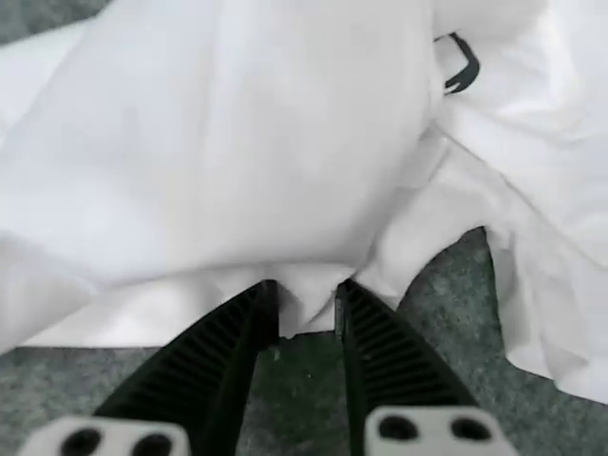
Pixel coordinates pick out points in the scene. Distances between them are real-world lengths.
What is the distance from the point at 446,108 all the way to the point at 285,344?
3.55 inches

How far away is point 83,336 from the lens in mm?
122

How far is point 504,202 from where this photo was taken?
140 millimetres

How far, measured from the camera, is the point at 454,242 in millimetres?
141

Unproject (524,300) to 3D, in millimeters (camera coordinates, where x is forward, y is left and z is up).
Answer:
(137, -73, -25)

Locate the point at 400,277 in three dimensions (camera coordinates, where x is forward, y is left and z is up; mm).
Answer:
(134, -33, -17)

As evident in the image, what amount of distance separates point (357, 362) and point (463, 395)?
22 millimetres

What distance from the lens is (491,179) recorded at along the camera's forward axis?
14.0cm

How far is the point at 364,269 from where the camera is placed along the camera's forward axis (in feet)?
0.446

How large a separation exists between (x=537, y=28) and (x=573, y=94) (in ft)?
0.083

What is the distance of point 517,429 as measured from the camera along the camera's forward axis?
0.144 m

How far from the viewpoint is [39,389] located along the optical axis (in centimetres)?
12.4

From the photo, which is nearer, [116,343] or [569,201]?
[116,343]

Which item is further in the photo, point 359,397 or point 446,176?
point 446,176

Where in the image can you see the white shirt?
(238,142)

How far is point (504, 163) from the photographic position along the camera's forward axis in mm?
142

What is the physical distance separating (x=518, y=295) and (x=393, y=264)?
42 millimetres
